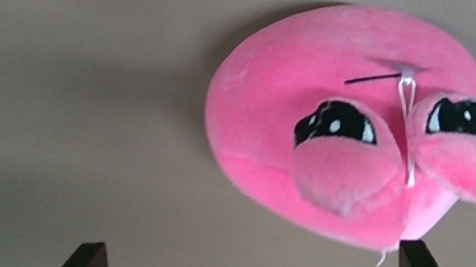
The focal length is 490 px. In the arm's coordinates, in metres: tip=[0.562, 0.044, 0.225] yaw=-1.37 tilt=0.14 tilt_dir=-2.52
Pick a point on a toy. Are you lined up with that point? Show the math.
Toy: pixel (297, 106)
Spot straight below the gripper: (253, 125)
Gap right in the picture ≈ 0.024 m
Gap up in the picture ≈ 0.016 m
Picture right, in the arm's axes = (cos(yaw), sin(yaw)) = (cos(-1.37), sin(-1.37)) = (0.199, -0.980)
Picture up, in the arm's axes = (-sin(yaw), cos(yaw)) = (0.980, 0.199)
Move = gap right * picture right + gap up * picture up = 0.024 * (0.199, -0.980) + 0.016 * (0.980, 0.199) = (0.020, -0.020) m
New position = tip + move = (0.562, 0.044) + (0.020, -0.020) = (0.582, 0.024) m
Length of the move = sqrt(0.020^2 + (-0.020)^2) = 0.028 m
Lined up (within 0.02 m)? 0.028 >= 0.02, so no
